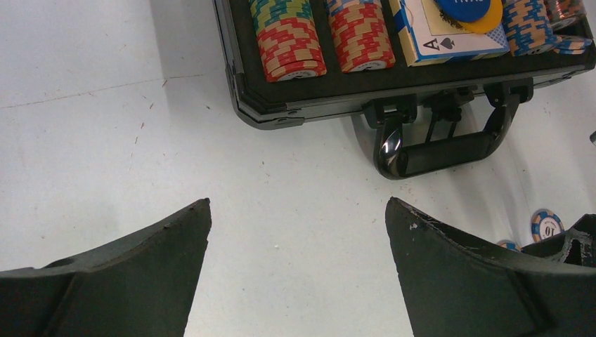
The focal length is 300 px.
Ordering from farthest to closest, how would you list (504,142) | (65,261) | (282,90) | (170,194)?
(504,142) → (170,194) → (282,90) → (65,261)

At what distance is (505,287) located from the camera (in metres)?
0.062

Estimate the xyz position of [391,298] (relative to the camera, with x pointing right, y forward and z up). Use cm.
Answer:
(7.3, 24.1, -10.4)

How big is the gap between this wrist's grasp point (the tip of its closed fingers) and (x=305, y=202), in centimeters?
8.5

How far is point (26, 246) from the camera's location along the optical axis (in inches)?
7.13

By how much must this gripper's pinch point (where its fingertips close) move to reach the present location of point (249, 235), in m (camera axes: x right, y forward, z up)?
(-0.035, 0.069, -0.029)

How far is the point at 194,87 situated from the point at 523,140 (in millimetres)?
322

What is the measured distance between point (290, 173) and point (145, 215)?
10.5 centimetres

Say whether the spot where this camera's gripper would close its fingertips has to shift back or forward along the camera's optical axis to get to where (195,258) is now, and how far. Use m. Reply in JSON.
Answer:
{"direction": "back", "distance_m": 0.022}

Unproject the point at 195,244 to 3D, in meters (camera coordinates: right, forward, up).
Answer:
(-0.044, 0.128, -0.032)

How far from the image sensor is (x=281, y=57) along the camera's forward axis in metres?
0.176

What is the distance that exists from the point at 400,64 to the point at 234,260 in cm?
18.1

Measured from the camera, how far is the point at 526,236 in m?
0.290

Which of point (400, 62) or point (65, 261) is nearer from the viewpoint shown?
point (65, 261)

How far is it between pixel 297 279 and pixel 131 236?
0.490ft

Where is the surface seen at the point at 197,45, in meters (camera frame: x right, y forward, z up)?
(-0.079, 0.229, 0.094)

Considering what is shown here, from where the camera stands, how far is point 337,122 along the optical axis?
0.828 feet

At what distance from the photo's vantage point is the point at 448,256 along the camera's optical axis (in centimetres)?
8.7

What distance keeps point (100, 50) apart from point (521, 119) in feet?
1.261

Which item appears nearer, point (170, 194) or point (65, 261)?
point (65, 261)

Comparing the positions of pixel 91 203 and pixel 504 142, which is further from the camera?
pixel 504 142

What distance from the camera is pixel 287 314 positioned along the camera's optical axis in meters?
0.217

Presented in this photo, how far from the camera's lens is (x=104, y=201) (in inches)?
7.73

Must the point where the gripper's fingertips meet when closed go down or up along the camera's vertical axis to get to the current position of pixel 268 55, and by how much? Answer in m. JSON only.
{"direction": "up", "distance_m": 0.087}

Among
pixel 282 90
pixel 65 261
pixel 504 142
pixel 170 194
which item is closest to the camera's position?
pixel 65 261

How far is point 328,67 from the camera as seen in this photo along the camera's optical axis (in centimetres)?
19.8

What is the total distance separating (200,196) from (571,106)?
405 millimetres
